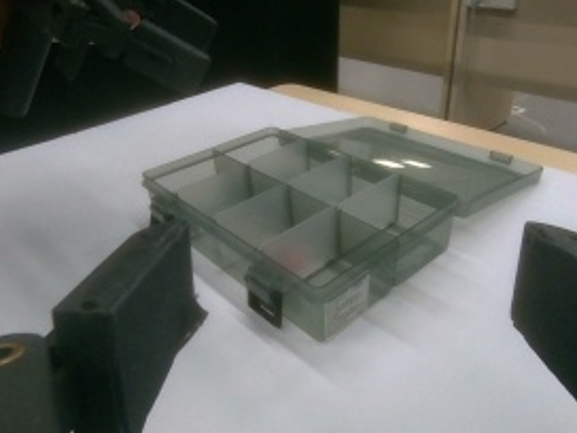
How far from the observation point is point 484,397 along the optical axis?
219 millimetres

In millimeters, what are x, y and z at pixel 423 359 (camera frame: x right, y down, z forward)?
(71, 76, 241)

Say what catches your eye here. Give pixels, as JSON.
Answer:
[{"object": "box", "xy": [308, 217]}]

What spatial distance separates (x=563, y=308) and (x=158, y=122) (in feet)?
1.737

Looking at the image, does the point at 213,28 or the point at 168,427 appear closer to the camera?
the point at 168,427

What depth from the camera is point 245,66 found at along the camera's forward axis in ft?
4.036

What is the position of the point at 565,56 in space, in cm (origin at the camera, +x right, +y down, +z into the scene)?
(90.9, -52.6, 146.0)

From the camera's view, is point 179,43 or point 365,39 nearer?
point 179,43

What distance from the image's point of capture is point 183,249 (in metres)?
0.094

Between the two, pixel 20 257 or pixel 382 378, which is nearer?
pixel 382 378

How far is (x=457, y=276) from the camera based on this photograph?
0.965 ft

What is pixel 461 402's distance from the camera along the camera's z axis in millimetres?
217

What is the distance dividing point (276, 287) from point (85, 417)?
182 mm

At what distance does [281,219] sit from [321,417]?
14.6cm

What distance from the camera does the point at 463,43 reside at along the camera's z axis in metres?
1.679

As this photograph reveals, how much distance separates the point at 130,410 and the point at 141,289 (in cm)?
1.8

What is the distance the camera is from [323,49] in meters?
1.427

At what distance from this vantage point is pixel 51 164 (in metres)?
0.468
